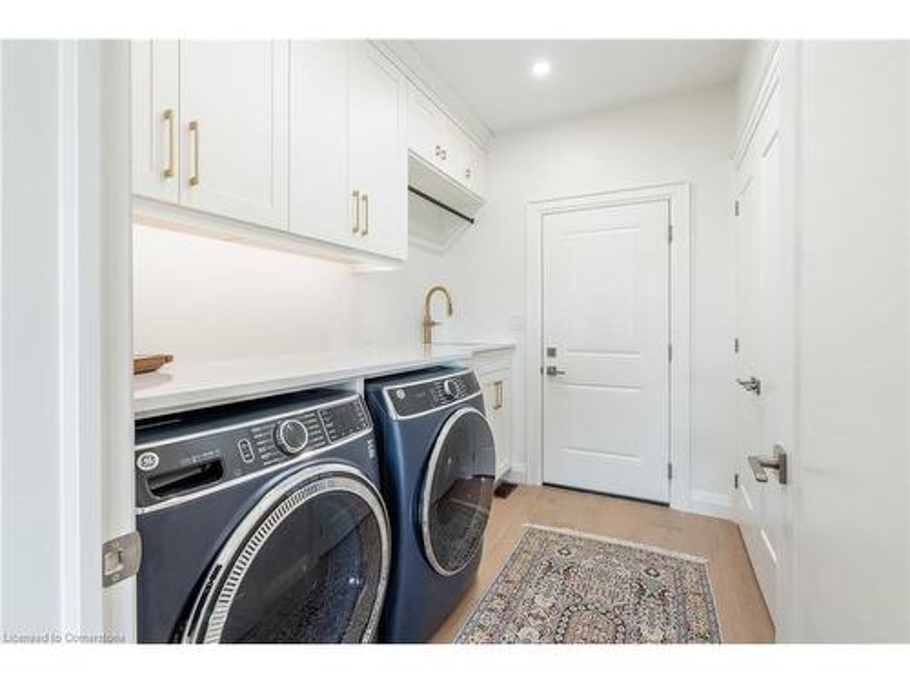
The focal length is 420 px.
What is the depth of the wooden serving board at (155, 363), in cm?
114.5
